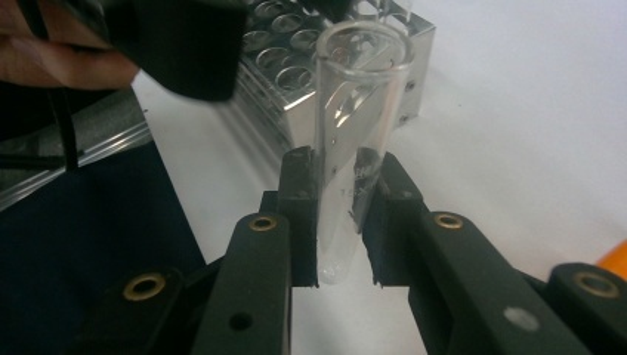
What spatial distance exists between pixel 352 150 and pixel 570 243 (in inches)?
6.85

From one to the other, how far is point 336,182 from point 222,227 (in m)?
0.15

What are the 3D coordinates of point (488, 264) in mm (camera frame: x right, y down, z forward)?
(33, 16, 60)

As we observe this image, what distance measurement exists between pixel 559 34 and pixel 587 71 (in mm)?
47

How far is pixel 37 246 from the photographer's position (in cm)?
26.3

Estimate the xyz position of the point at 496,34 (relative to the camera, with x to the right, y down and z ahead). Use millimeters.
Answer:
(160, -125, 277)

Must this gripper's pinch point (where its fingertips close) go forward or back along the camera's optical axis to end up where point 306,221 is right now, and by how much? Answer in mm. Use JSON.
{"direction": "back", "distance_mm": 34}

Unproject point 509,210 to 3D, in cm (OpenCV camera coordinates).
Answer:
(11.8, 1.9, 19.1)

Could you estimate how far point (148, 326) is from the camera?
5.1cm

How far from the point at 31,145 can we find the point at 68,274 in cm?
131.3

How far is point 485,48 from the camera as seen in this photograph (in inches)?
10.61

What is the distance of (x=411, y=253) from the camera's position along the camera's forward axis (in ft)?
0.26

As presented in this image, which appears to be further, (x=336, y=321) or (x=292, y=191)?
(x=336, y=321)

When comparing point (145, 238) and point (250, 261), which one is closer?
point (250, 261)

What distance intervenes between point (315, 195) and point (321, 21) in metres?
0.15

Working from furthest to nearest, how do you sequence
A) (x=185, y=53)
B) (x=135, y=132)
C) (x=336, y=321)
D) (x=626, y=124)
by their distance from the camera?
(x=135, y=132), (x=626, y=124), (x=336, y=321), (x=185, y=53)

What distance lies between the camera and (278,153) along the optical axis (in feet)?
0.78

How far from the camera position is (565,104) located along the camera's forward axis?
227 mm

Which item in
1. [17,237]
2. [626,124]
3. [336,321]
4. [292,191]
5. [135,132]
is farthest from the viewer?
[135,132]

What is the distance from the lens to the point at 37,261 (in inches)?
10.08

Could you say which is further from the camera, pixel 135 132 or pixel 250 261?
pixel 135 132

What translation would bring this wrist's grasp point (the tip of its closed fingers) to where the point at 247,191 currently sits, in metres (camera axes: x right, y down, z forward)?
(-0.054, 0.001, 0.113)

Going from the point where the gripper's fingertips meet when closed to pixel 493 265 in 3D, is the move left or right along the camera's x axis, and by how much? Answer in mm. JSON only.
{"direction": "right", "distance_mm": 25}

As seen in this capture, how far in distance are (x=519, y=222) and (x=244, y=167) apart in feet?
0.59

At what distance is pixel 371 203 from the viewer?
0.284ft

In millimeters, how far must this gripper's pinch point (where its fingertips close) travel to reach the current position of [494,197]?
133

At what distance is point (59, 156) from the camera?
116.8cm
